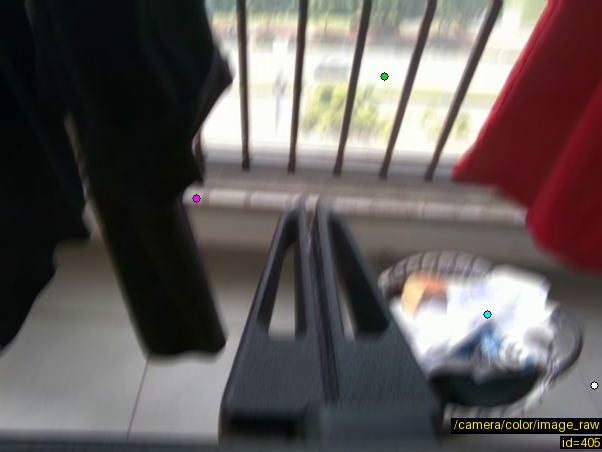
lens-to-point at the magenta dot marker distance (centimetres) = 117.5
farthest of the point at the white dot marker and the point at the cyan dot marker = point at the white dot marker
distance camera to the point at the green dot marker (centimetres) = 110.6
